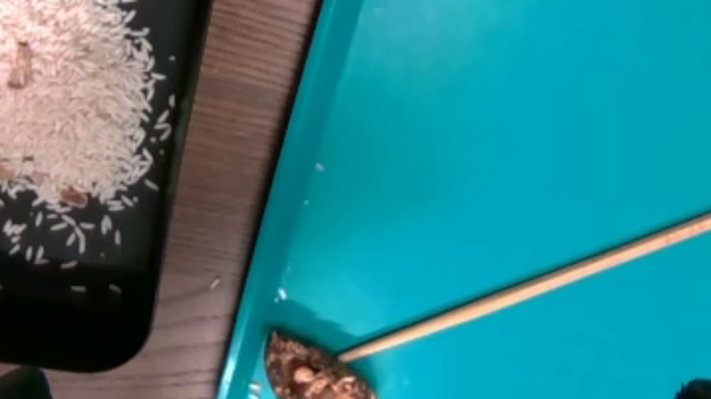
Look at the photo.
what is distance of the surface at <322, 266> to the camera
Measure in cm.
roughly 30.3 cm
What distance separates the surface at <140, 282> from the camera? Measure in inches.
roughly 11.5 in
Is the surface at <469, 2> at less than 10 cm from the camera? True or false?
false
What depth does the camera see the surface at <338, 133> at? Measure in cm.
roughly 28.5 cm
